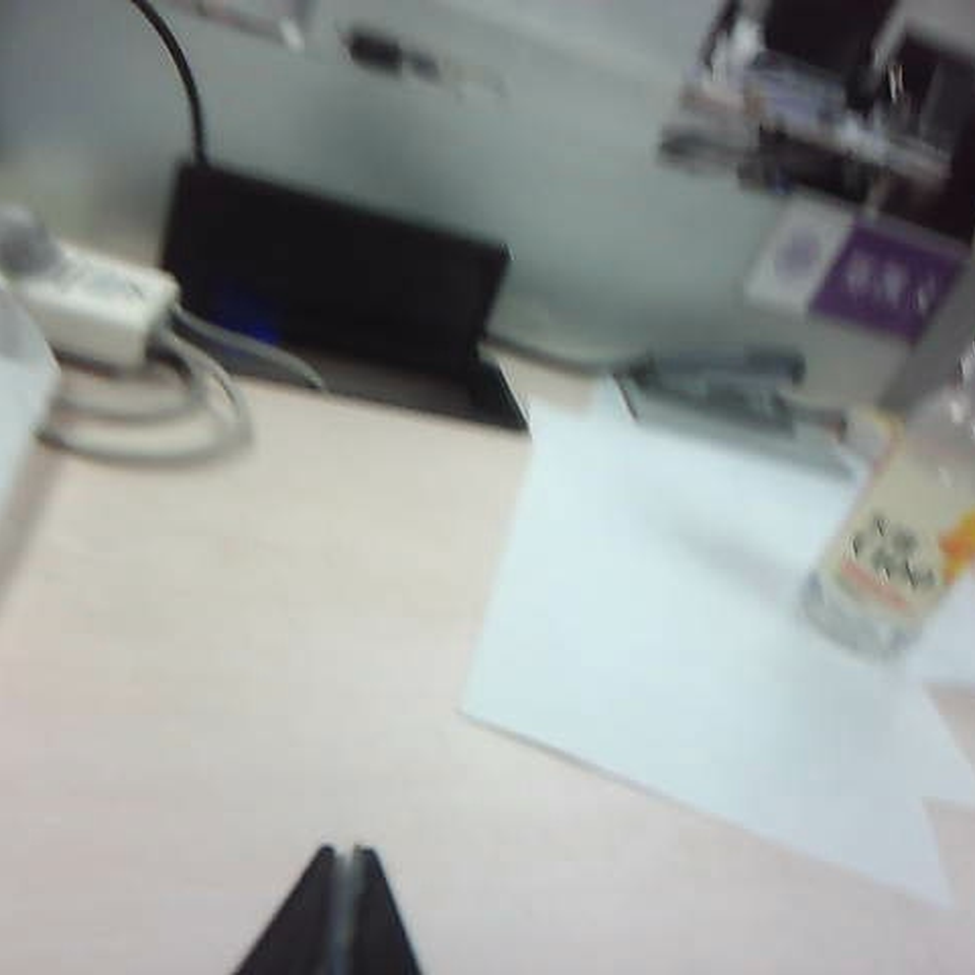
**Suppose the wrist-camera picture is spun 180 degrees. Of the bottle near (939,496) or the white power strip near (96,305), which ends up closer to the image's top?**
the bottle

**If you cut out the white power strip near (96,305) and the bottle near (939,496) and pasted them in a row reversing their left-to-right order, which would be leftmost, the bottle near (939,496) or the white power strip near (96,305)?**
the bottle

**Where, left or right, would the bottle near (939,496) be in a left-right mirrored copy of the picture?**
left

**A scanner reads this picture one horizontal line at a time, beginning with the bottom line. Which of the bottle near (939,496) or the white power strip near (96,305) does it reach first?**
the bottle

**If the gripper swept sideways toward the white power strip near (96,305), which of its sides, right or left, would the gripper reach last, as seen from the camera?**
left

